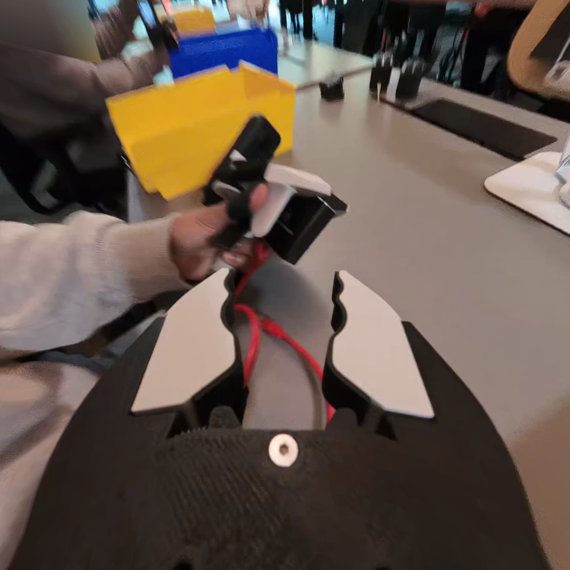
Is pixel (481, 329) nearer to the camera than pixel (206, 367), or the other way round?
pixel (206, 367)
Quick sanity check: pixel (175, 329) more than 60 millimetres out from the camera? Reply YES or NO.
YES.
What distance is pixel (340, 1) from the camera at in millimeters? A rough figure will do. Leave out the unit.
2028
